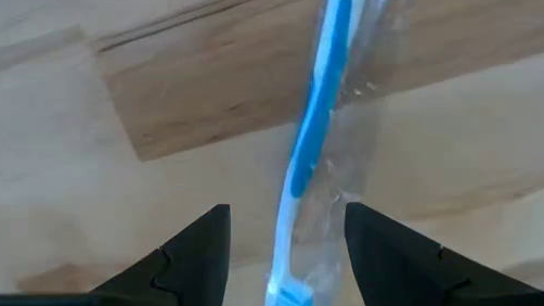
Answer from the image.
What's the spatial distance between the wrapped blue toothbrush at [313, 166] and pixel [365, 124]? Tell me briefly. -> 23 millimetres or so.
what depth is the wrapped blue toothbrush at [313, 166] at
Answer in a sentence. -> I'd say 124 millimetres.
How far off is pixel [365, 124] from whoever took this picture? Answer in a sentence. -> That's 122 millimetres.
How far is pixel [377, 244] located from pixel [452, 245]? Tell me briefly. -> Just about 86 millimetres.
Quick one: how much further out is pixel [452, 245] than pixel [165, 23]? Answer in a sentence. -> Pixel [452, 245] is 47 millimetres farther back.
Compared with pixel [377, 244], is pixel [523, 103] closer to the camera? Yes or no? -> no
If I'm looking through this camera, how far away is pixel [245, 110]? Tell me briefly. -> About 116 millimetres from the camera.
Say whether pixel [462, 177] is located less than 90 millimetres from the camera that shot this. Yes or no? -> no
